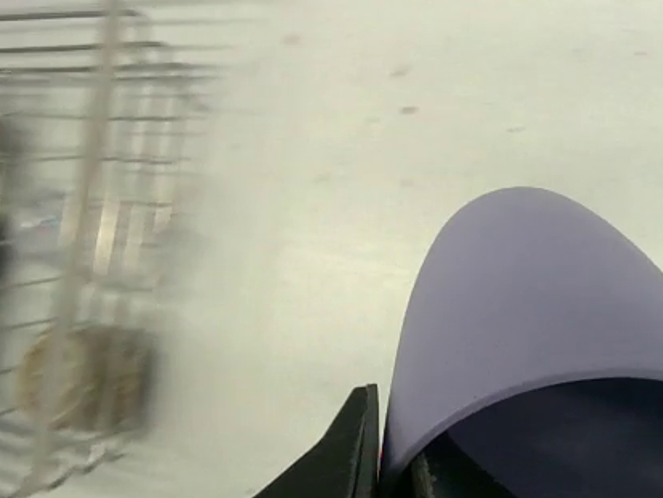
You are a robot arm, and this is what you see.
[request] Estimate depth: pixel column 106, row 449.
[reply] 47.8 cm
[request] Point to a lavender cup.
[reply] column 577, row 323
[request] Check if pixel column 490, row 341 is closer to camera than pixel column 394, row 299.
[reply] Yes
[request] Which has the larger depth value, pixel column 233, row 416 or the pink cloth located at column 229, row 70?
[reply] Not in view
